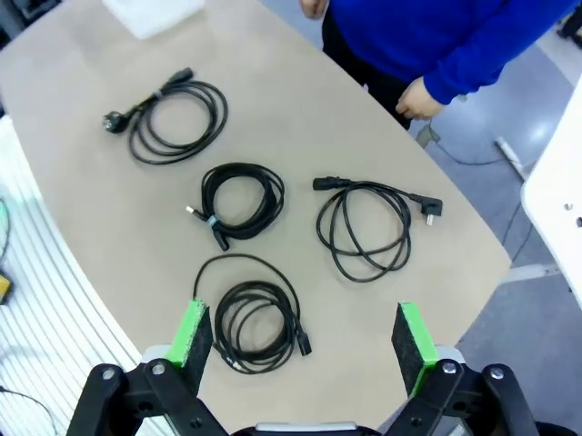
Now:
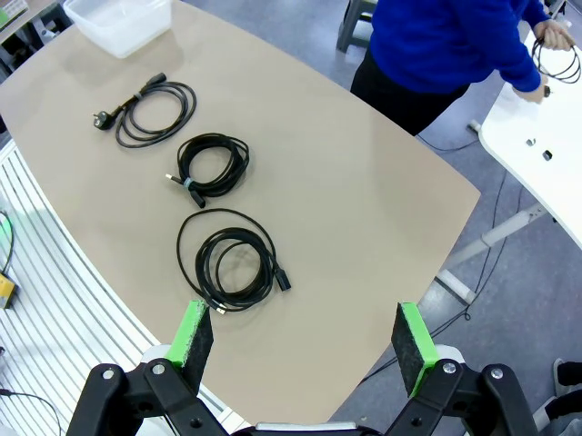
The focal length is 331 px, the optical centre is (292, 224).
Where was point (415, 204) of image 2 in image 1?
[448, 272]
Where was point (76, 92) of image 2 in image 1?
[86, 75]
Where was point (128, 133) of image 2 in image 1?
[144, 142]
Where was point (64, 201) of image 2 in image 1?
[66, 215]
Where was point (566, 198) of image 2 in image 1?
out of view
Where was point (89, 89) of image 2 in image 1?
[101, 74]
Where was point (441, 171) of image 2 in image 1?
[480, 235]
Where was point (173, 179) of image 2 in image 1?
[194, 213]
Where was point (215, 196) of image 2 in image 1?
[240, 239]
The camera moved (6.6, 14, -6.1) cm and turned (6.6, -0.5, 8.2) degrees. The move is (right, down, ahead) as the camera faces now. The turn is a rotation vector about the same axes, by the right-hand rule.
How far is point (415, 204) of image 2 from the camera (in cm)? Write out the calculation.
Match in image 1: (448, 272)
Lens distortion: too large to triangulate
Estimated depth ≈ 57.8 cm
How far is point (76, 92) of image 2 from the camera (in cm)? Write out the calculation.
Match in image 1: (86, 75)
Lens distortion: too large to triangulate
Estimated depth ≈ 63.1 cm
